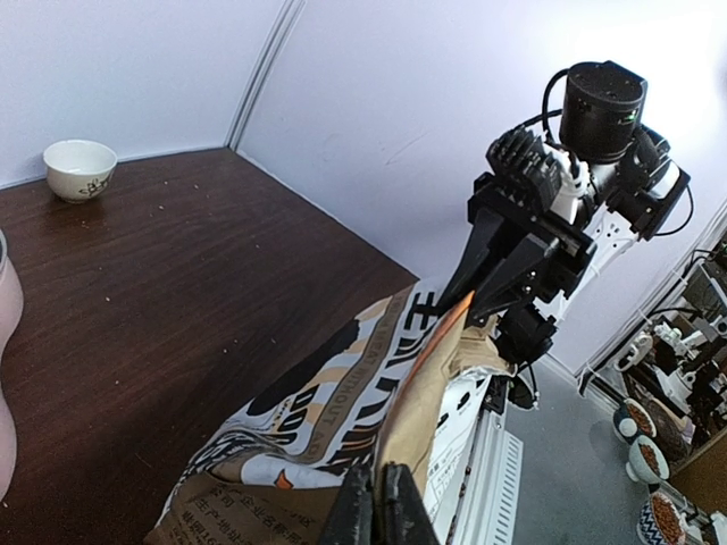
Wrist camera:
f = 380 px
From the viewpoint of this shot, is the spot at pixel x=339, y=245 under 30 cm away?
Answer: no
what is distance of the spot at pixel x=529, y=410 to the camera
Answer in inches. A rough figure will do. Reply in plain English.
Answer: In camera coordinates, the spot at pixel x=529, y=410 has a depth of 24 in.
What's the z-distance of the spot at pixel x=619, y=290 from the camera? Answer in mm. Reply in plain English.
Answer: The camera sees the spot at pixel x=619, y=290 at a depth of 691 mm.
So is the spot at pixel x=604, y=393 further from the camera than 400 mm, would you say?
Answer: yes
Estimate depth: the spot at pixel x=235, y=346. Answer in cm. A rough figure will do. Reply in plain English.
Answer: The depth of the spot at pixel x=235, y=346 is 42 cm.
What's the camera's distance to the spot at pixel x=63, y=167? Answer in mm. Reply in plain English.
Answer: The spot at pixel x=63, y=167 sits 426 mm from the camera.
